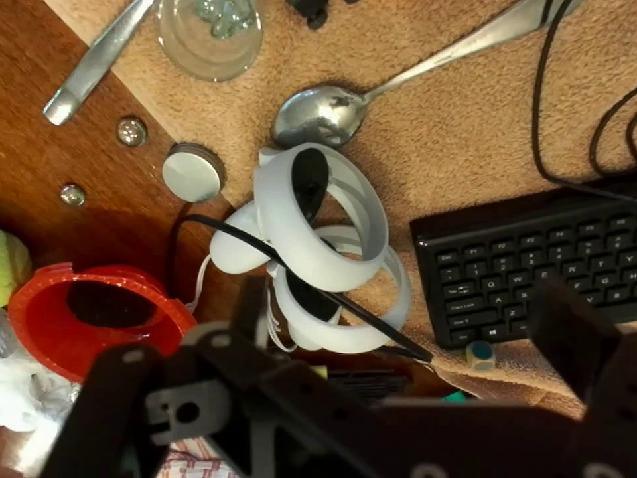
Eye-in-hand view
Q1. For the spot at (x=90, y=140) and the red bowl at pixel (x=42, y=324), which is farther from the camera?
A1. The red bowl at pixel (x=42, y=324) lies farther out.

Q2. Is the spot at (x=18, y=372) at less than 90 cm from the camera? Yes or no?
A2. Yes

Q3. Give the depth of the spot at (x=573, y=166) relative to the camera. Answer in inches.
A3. 13.0 in.

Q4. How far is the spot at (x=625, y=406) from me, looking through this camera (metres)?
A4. Roughly 0.088 m.

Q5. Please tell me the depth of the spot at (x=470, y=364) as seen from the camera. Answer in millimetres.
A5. The camera is 410 mm from the spot at (x=470, y=364).

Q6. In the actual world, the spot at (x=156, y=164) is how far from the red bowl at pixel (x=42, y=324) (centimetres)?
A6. About 18.1 cm apart.

